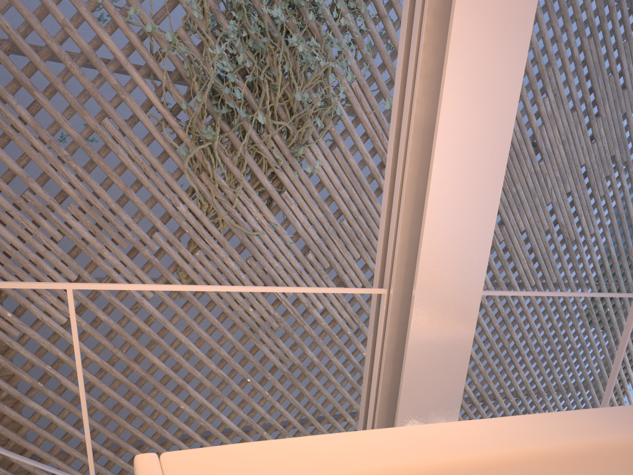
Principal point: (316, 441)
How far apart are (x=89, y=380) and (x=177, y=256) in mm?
656

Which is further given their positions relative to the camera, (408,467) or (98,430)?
(98,430)

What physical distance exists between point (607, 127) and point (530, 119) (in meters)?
0.65

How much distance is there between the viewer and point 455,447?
642mm

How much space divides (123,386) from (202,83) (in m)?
2.19

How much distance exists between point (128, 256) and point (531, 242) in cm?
237

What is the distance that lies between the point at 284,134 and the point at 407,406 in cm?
177

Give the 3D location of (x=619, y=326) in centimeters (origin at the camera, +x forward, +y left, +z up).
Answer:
(414, -247, 94)

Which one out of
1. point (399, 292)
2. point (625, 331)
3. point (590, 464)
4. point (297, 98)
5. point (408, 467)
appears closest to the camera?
point (408, 467)

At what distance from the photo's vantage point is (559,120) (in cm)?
285

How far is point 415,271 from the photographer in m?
0.98

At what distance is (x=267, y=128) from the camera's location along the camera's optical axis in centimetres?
215

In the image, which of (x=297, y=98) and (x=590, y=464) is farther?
(x=297, y=98)

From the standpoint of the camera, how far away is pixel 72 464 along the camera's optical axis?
3.80 metres

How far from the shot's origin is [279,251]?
238cm

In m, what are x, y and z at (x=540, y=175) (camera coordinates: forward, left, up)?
(2.94, -1.29, 1.54)

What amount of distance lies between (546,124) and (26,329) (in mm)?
2873

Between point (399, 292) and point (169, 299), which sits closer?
point (399, 292)

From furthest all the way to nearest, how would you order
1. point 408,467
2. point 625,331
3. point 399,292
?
point 625,331 > point 399,292 > point 408,467

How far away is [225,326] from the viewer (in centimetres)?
381

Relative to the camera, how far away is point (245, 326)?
244cm

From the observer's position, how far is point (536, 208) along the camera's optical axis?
3.04 meters

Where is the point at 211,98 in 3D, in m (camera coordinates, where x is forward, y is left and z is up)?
(2.04, 0.42, 1.38)
